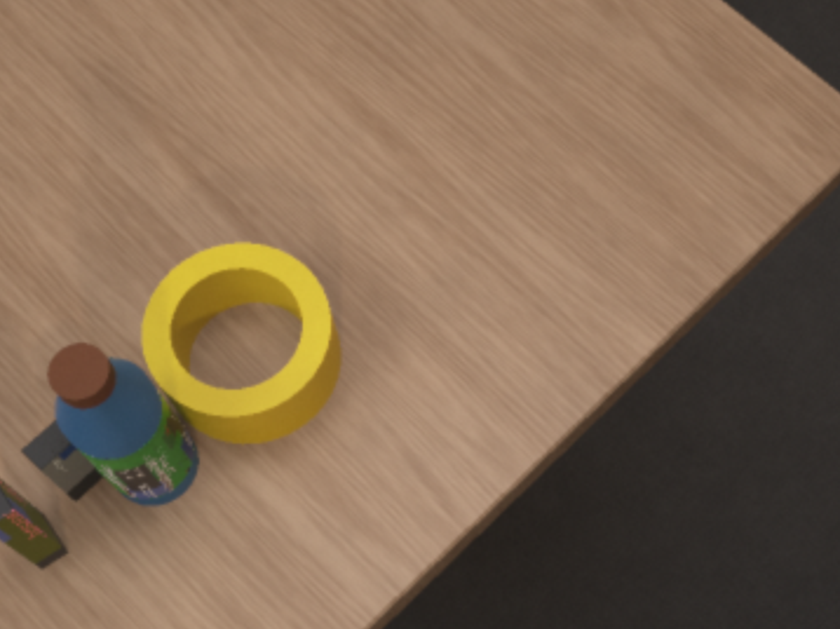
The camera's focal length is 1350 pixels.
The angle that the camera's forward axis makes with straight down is 25 deg.
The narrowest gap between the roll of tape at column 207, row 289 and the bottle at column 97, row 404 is 0.5 centimetres.
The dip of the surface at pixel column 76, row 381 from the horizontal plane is 0 deg.
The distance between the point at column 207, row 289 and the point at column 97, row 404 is 15.2 centimetres.
